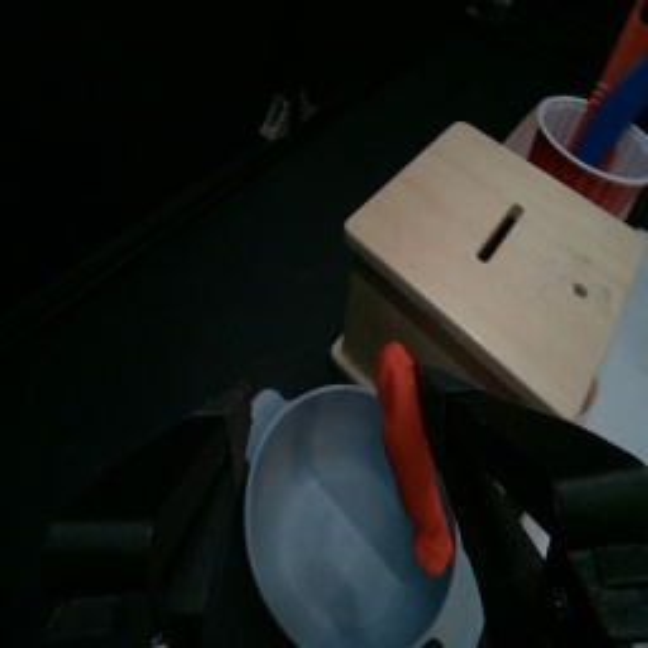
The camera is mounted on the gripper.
**Find which of the spot at [297, 307] and the spot at [279, 489] lies farther from the camera.**
the spot at [297, 307]

**From where the camera stands, is the spot at [436, 446] or the spot at [317, 479] closer?**
the spot at [436, 446]

**Measure the spot at [289, 515] to the spot at [436, 446], straight line. Roughly is fine.**
20 centimeters

